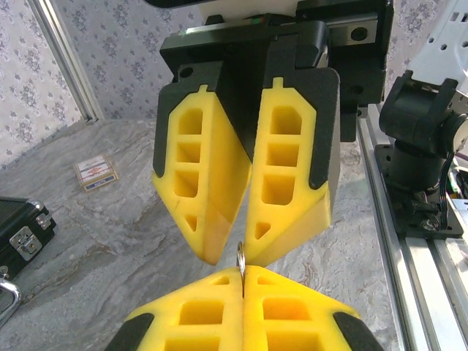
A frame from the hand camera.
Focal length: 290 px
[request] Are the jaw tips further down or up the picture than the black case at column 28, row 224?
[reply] The jaw tips are further down in the picture.
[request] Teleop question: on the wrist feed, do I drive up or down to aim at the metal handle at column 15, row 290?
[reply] It has to go down to point at the metal handle at column 15, row 290.
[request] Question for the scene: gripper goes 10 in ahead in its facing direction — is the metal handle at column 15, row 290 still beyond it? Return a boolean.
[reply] false
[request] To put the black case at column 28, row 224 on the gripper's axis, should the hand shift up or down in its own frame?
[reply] In gripper coordinates, the vertical direction toward the black case at column 28, row 224 is down.
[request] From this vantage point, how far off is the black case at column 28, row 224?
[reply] 14.3 in, roughly.
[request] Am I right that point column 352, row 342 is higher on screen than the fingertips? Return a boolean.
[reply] False.
